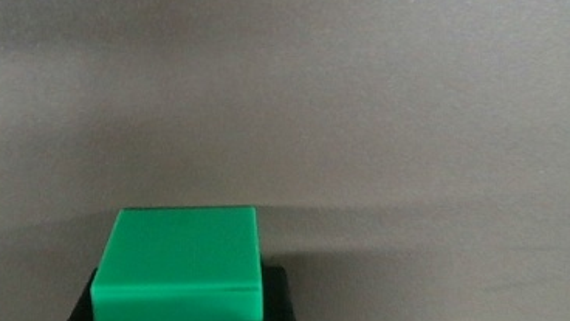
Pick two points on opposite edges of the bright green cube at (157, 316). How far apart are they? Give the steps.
Actual span ≈ 3.5 cm
Endpoints: (95, 316), (262, 316)
Apparent span = 262 - 95 = 167 px
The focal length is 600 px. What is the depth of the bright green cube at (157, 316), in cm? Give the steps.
Distance = focal length × actual span / apparent span = 600 × 3.5 / 167 = 12.6 cm
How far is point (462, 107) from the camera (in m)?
0.145
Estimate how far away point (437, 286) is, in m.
0.158
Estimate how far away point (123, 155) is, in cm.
14.9
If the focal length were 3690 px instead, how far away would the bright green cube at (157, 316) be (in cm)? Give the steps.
Distance = focal length × actual span / apparent span = 3690 × 3.5 / 167 = 77.3 cm
